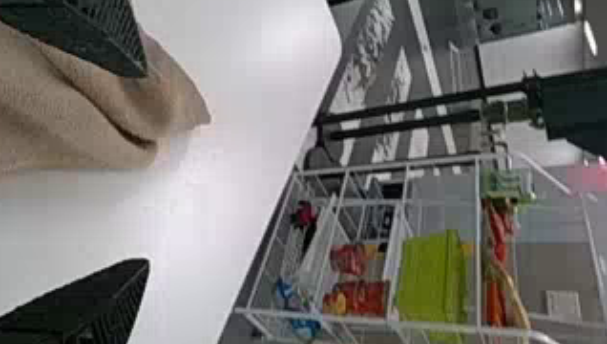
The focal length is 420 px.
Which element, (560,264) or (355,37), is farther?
(355,37)

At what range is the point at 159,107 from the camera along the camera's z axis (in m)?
0.347

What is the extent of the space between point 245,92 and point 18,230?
0.937 ft

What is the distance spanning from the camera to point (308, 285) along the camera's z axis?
179.9cm

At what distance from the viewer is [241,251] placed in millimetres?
460

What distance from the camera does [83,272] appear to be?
0.300 meters

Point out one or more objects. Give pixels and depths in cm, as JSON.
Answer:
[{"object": "towel", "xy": [75, 111], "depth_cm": 30.4}]

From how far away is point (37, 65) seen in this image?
28.2 cm

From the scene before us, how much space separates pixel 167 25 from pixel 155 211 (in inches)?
6.93

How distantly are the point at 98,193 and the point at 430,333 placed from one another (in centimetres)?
134.0

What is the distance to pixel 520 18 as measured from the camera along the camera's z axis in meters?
10.156

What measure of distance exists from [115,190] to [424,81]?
17.429 feet

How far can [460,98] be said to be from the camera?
6.293 ft

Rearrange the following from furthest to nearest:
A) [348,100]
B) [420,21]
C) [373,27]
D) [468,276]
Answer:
[420,21] → [373,27] → [348,100] → [468,276]

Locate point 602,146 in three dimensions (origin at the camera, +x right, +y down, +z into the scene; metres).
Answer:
(1.276, -0.110, 1.747)

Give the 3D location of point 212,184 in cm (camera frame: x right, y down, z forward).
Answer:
(-9.4, 1.3, 42.8)

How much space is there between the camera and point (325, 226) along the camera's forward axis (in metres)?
2.072

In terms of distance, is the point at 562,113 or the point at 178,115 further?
the point at 562,113
